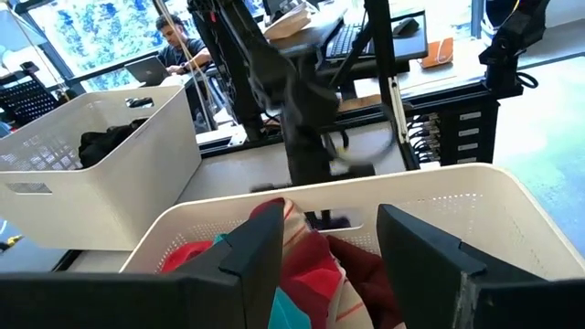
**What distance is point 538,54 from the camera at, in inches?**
93.7 in

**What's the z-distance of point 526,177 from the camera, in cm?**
150.4 cm

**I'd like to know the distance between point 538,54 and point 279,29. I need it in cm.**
243.5 cm

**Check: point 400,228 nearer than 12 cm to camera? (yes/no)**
Yes

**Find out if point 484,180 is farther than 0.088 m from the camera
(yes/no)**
Yes

